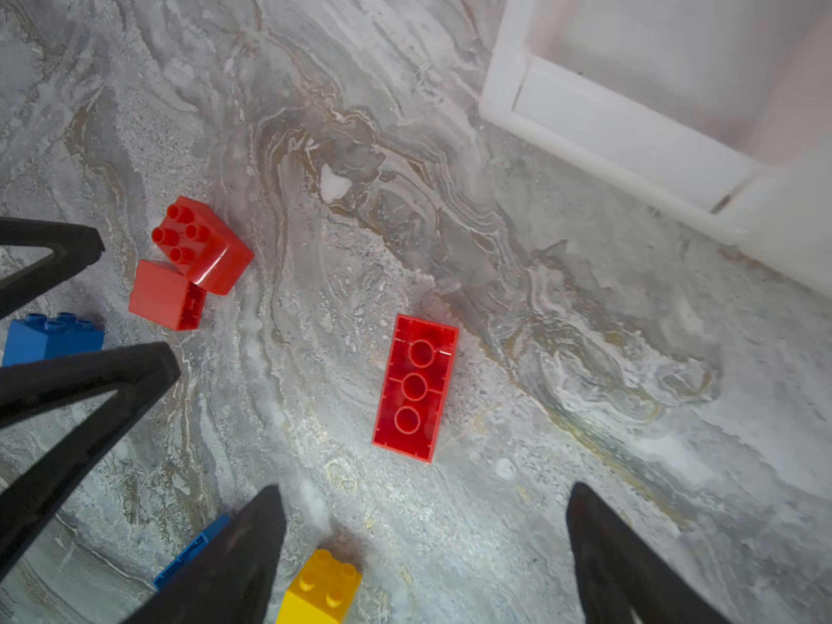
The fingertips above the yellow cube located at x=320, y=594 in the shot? Yes.
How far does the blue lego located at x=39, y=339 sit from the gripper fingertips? 0.259 metres.
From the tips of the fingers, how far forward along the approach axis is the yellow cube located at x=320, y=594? 0.038 metres.
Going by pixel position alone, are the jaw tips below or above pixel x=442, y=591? Above.
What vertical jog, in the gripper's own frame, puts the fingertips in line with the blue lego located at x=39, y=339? 0.025 metres down.
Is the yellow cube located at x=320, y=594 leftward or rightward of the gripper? Left.
